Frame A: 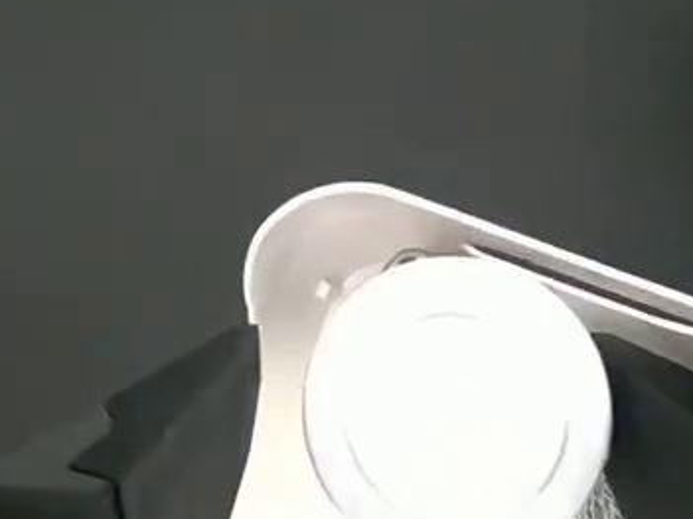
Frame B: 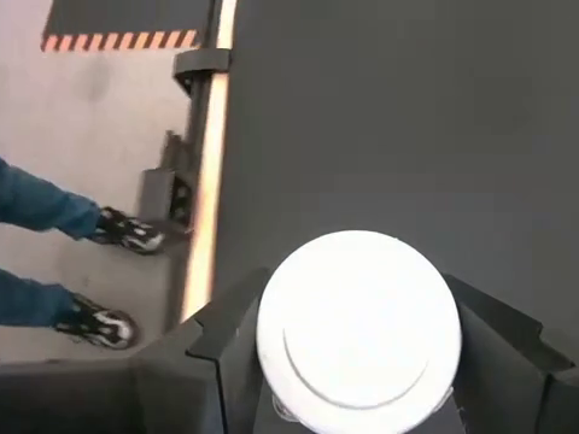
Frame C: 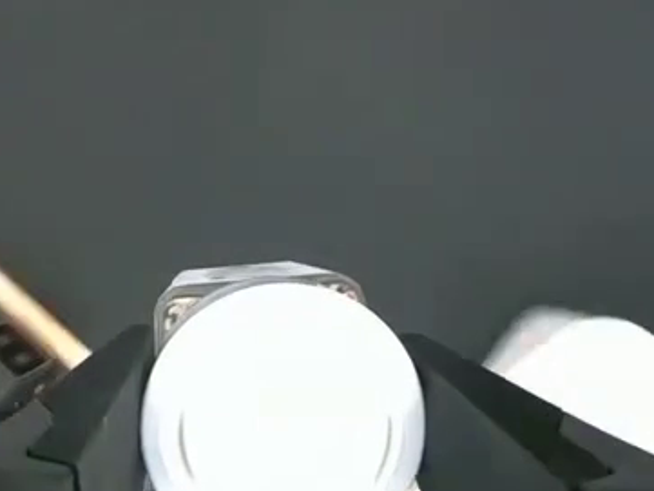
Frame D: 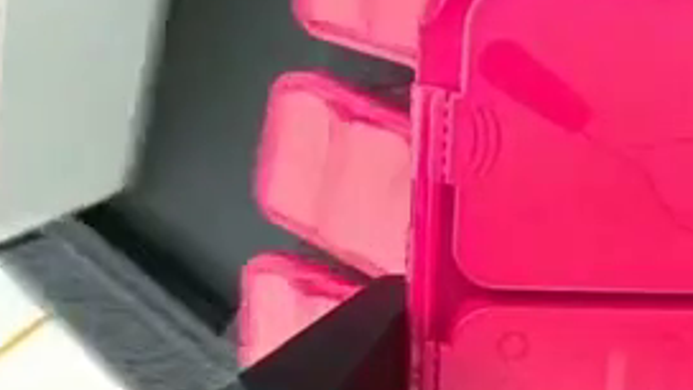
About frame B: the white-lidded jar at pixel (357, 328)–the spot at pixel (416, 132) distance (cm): 28.5
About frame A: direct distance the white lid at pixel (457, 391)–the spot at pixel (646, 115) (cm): 15.8
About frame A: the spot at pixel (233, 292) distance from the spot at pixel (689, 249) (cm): 14.9
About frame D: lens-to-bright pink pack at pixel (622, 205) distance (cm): 8.7
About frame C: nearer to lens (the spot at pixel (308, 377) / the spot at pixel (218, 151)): spot at pixel (308, 377)
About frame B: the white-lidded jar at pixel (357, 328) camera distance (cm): 8.7
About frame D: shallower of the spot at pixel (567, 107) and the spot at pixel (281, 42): spot at pixel (567, 107)
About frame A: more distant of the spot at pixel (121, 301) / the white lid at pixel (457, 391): spot at pixel (121, 301)
